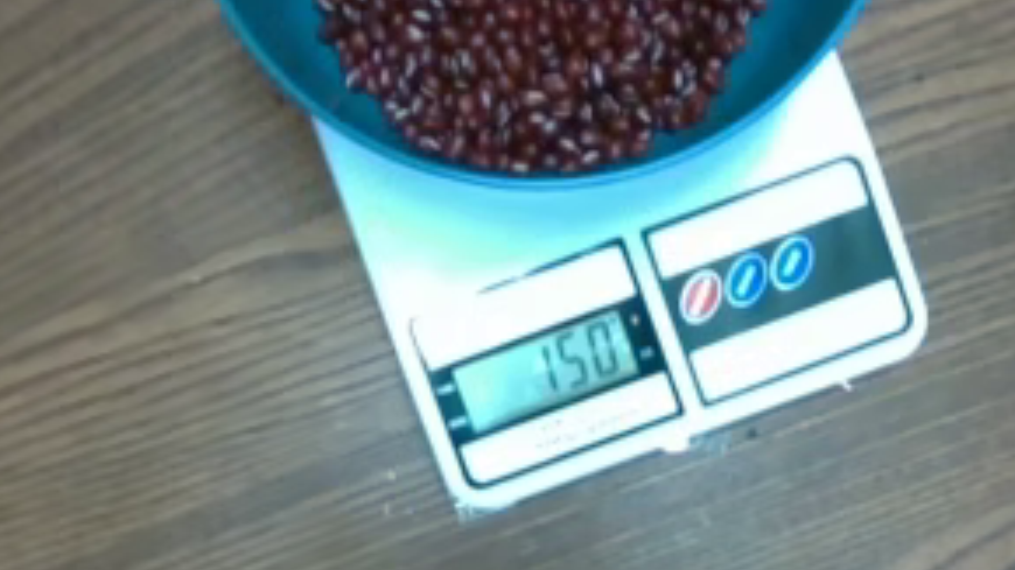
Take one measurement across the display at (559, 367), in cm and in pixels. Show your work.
Actual size ≈ 5.2 cm
Opposite edges: (465, 403), (629, 341)
Size in pixels = sqrt((629 - 465)^2 + (403 - 341)^2) = 175 px
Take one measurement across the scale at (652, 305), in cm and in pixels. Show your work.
Actual size ≈ 15.4 cm
Opposite edges: (388, 325), (881, 164)
Size in pixels = sqrt((881 - 388)^2 + (325 - 164)^2) = 519 px
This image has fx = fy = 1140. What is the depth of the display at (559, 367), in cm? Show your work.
Depth = focal length * actual size / size in pixels = 1140 * 5.2 / 175 = 33.9 cm
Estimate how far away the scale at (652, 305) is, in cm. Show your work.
Depth = focal length * actual size / size in pixels = 1140 * 15.4 / 519 = 33.8 cm
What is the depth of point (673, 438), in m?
0.341
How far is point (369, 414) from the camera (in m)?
0.357
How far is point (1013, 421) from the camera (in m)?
0.353
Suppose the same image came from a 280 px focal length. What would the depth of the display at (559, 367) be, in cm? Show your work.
Depth = focal length * actual size / size in pixels = 280 * 5.2 / 175 = 8.3 cm
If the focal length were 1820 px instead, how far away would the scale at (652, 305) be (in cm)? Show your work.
Depth = focal length * actual size / size in pixels = 1820 * 15.4 / 519 = 54.0 cm
